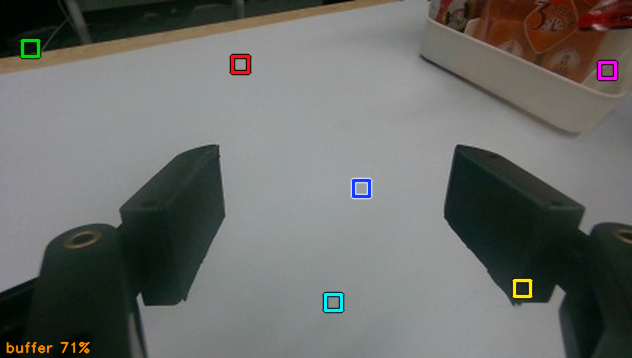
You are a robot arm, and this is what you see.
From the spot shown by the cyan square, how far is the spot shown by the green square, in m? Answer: 1.988 m
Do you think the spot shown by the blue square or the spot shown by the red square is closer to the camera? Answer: The spot shown by the blue square
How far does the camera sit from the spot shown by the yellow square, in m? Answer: 0.076 m
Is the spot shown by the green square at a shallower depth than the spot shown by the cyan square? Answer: Nope
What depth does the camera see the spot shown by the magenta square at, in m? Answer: 0.358 m
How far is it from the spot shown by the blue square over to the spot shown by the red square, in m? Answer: 0.210 m
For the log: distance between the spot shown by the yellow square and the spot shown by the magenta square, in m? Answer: 0.422 m
